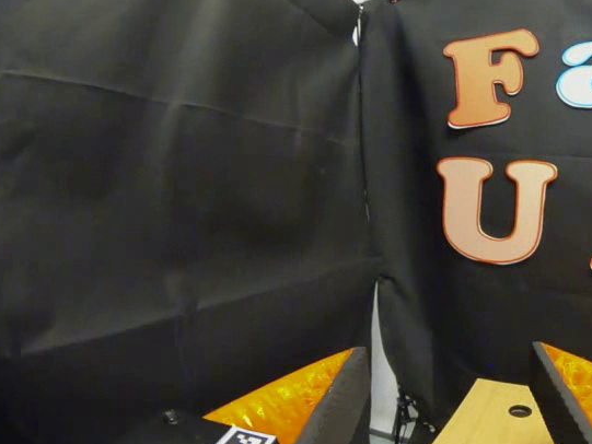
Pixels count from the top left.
Input: I'm trying to figure out how much farther back the point at 414,70 is than the point at 224,153. Any idea in centimeters? No need to be exact. Number only.
Output: 28
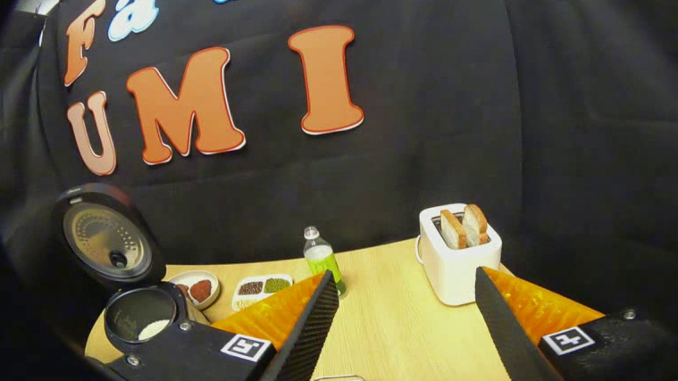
Input: I'm trying to figure out how much farther back the point at 357,222 is than the point at 605,61. Any idea in centimeters? No need to be exact. Number only.
Output: 46
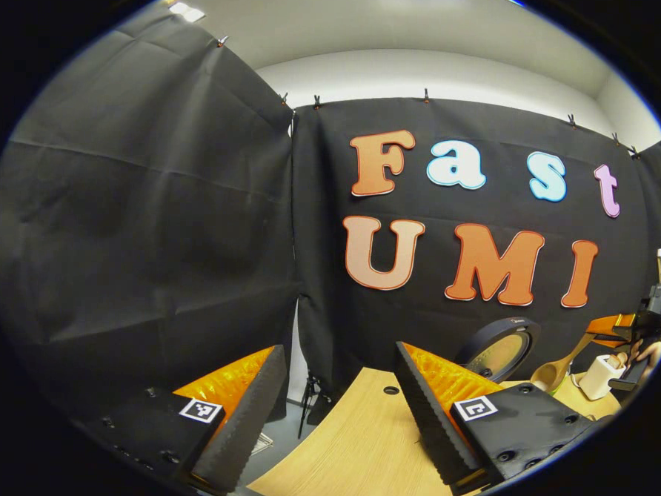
Input: I'm trying to figure out how much farther back the point at 357,154 is than the point at 476,355. Any idea in centimeters? No need to be exact. Number only.
Output: 60
